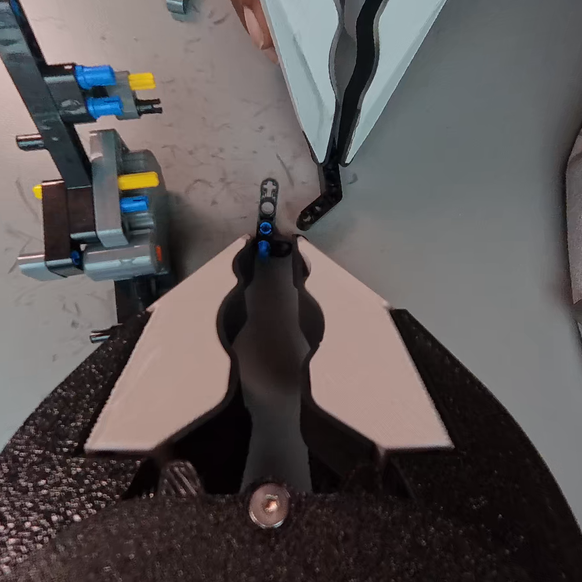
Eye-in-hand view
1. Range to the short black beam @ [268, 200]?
15.5 centimetres
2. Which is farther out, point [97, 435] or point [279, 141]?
point [279, 141]
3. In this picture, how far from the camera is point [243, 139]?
16.2 centimetres
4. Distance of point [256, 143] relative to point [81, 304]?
10.4 centimetres
